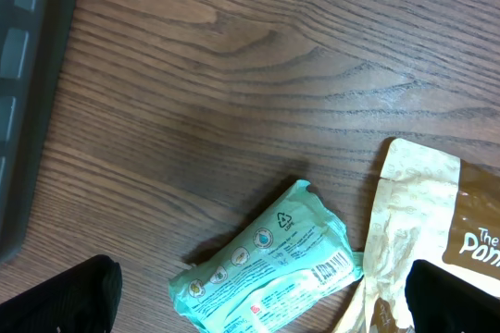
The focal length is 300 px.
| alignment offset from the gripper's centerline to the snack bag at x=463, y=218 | 0.118 m to the right / 0.030 m down. |
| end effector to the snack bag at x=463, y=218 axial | 0.070 m. |
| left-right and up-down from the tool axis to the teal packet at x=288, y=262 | 0.019 m to the right / 0.067 m down. |
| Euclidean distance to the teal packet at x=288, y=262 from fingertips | 0.102 m. |
